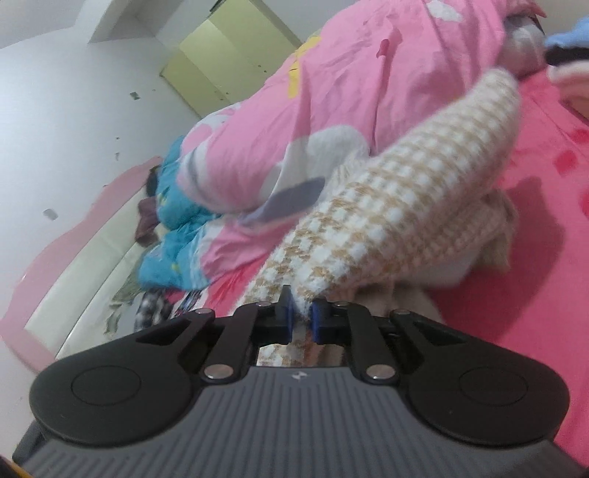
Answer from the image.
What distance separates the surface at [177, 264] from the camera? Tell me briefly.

In camera coordinates, the surface at [177, 264] has a depth of 84.7 cm.

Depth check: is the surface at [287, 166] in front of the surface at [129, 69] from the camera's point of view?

yes

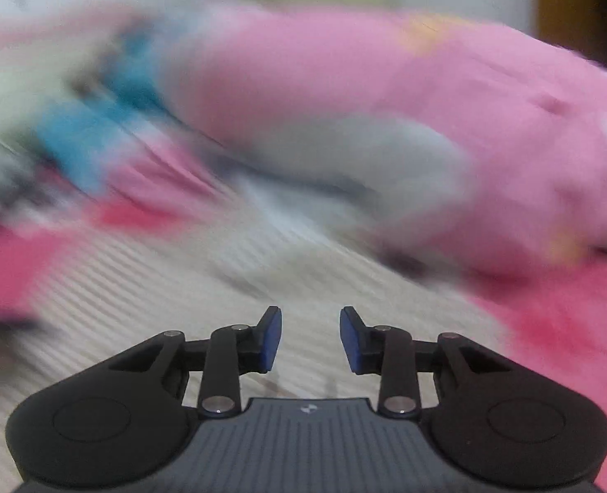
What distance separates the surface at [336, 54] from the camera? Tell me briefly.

In camera coordinates, the surface at [336, 54] has a depth of 25.4 cm.

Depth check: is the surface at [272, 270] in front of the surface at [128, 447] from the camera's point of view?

no

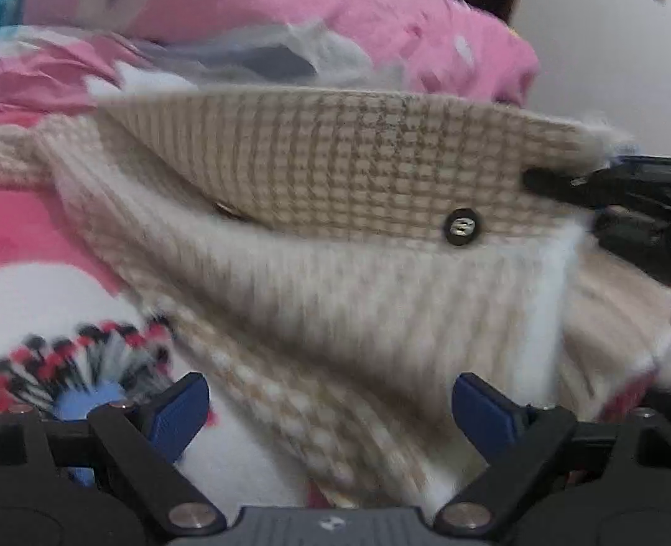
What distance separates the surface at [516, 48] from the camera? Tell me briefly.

In camera coordinates, the surface at [516, 48] has a depth of 100.1 cm.

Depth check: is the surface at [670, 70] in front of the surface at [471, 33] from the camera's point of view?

no

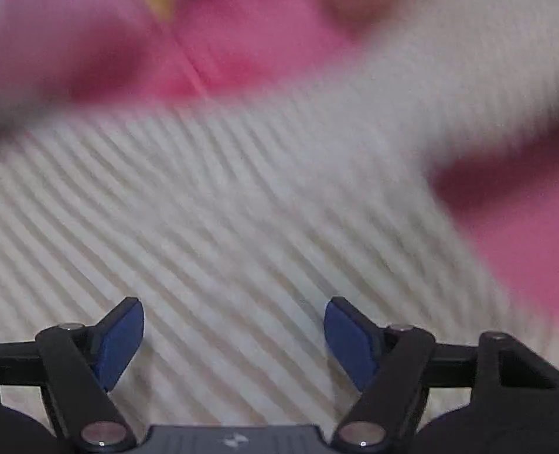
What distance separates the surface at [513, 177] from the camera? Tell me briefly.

In camera coordinates, the surface at [513, 177] has a depth of 28.9 cm.

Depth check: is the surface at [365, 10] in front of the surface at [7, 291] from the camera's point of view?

no

